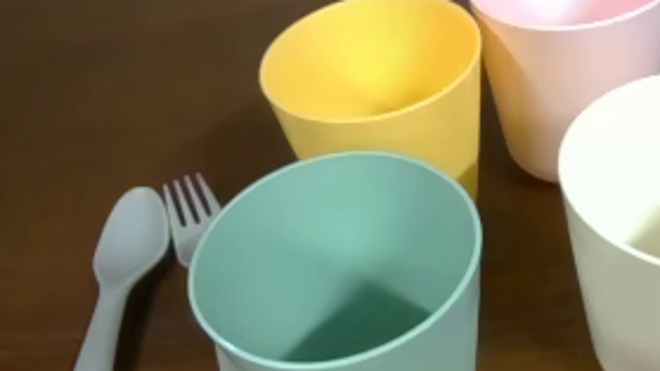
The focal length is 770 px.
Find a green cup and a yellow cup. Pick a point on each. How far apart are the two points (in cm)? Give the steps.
Green cup: at (334, 265), depth: about 25.0 cm
Yellow cup: at (372, 64), depth: about 29.9 cm
Gap across the image: about 7.7 cm
Depth gap = 29.9 - 25.0 = 4.9 cm
Straight-line distance = sqrt(gap across the image^2 + depth gap^2) = sqrt(7.7^2 + 4.9^2) = 9.1 cm
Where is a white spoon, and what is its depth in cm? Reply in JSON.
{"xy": [136, 235], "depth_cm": 33.2}
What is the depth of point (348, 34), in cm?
29.1
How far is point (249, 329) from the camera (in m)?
0.227
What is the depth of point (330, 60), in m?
0.291
